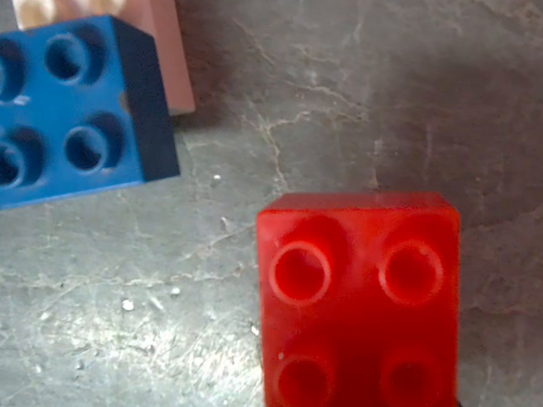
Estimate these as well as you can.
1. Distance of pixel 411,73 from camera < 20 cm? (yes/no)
yes
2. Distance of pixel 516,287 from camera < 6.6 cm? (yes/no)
no
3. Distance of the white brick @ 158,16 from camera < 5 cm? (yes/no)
no
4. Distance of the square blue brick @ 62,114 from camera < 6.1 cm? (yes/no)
no
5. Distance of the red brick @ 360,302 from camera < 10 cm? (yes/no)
yes
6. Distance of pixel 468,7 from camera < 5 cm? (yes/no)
no
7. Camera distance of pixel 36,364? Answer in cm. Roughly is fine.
15
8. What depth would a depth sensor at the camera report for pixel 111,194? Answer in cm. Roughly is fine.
14
